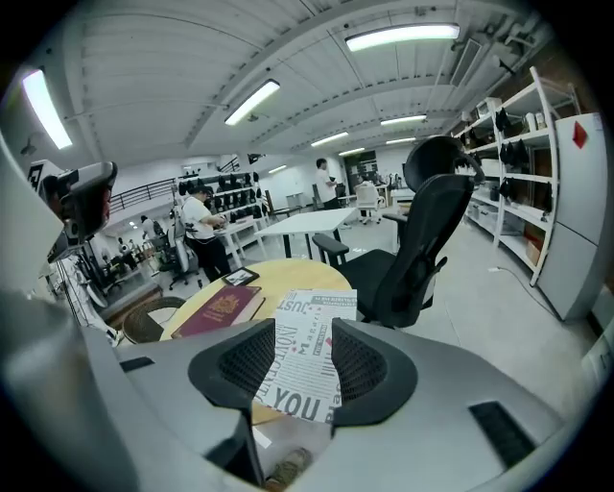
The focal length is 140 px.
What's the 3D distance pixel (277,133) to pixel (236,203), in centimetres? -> It comes to 217.6 centimetres.
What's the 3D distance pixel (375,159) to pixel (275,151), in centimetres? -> It comes to 374.5 centimetres.
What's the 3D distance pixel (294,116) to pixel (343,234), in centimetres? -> It comes to 311.0 centimetres.
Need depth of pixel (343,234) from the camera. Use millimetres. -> That's 2905 millimetres.
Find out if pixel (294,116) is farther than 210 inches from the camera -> nope
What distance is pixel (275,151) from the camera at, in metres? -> It's about 4.459 metres away.
